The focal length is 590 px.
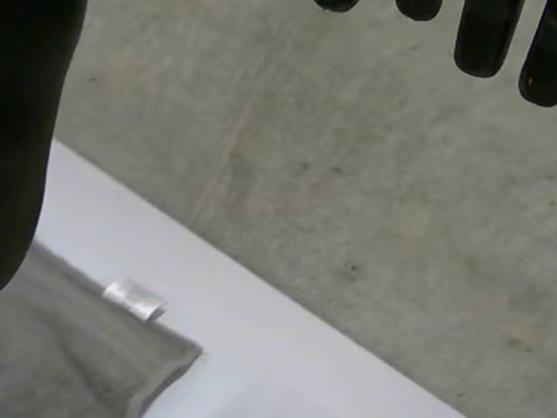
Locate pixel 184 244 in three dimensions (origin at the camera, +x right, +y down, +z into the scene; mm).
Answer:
(-113, 43, 722)

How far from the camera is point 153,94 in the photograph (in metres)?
0.767

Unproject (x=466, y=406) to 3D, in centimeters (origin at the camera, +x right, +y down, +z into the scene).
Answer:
(22.3, 23.4, 67.9)

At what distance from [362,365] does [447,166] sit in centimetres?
24.8

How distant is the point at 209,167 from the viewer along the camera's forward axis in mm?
753

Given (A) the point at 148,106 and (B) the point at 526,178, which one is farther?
(A) the point at 148,106

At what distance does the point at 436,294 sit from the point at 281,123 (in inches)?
10.78

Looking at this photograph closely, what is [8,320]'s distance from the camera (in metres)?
0.437

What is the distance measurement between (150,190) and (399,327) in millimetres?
366

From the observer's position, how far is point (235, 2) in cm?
71.2

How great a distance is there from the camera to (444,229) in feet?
2.173

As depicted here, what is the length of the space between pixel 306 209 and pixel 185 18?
0.917ft

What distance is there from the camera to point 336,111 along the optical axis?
0.687 meters

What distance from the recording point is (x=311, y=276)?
0.726 metres

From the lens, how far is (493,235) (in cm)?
64.4

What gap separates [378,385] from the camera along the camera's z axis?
25.93 inches

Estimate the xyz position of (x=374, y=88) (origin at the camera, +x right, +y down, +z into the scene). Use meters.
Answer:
(0.109, -0.137, 0.669)

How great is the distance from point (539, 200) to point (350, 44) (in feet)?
0.896

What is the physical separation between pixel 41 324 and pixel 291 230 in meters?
0.345
